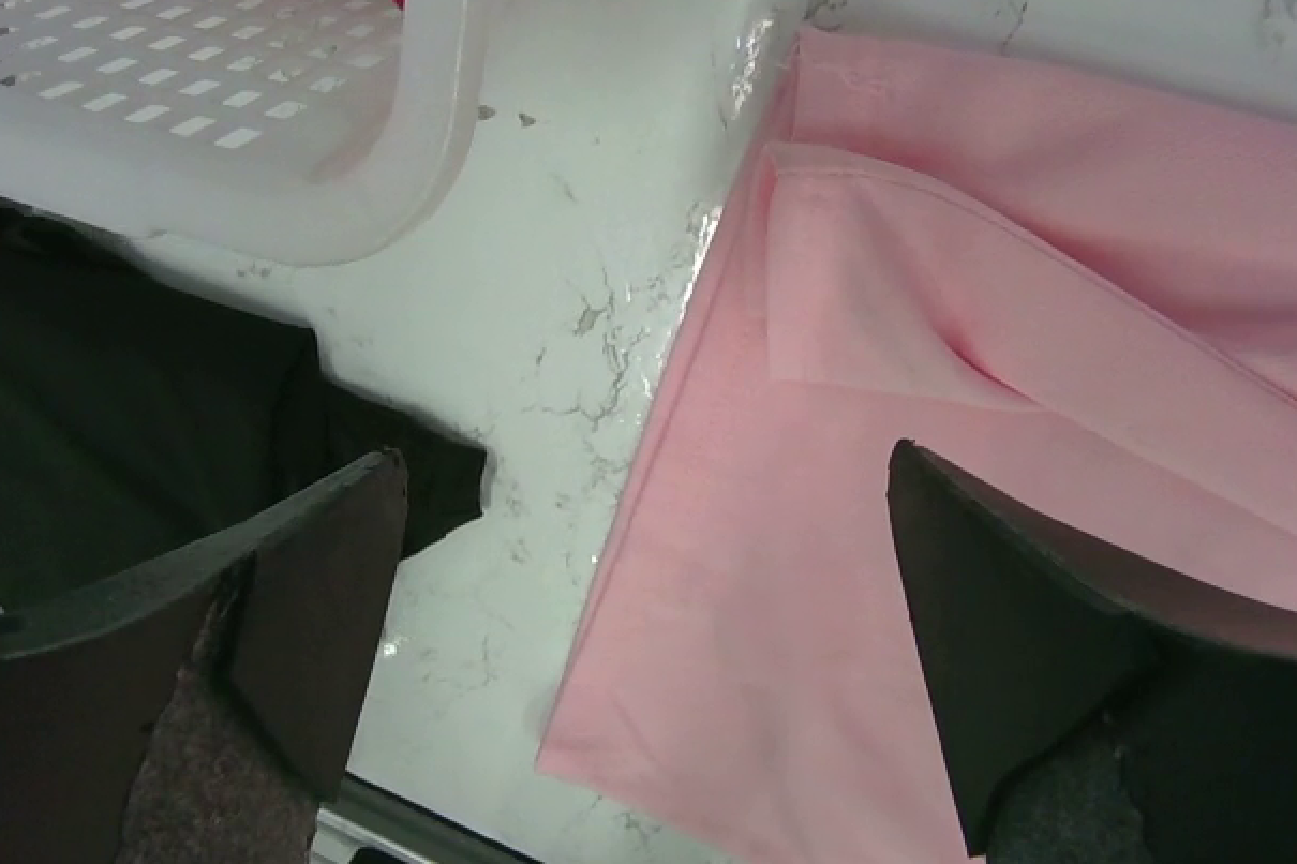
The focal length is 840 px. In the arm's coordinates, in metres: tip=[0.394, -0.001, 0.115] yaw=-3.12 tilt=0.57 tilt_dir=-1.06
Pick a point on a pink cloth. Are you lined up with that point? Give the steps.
Pink cloth: at (1049, 275)
Spot straight below the gripper: (750, 304)
Gap right in the image ≈ 0.076 m
Gap up in the image ≈ 0.014 m
Image right, in the arm's axes = (cos(yaw), sin(yaw)) = (cos(-3.12), sin(-3.12)) = (-1.000, -0.022)
Image up, in the arm's axes = (-sin(yaw), cos(yaw)) = (0.022, -1.000)
Move = gap right × image right + gap up × image up = 0.076 × (-1.000, -0.022) + 0.014 × (0.022, -1.000) = (-0.076, -0.016) m
Target = tip + move = (0.394, -0.001) + (-0.076, -0.016) = (0.318, -0.017) m
Distance to move = √((-0.076)² + (-0.016)²) = 0.078 m
Lined up (within 0.02 m)? 0.078 ≥ 0.02, so no
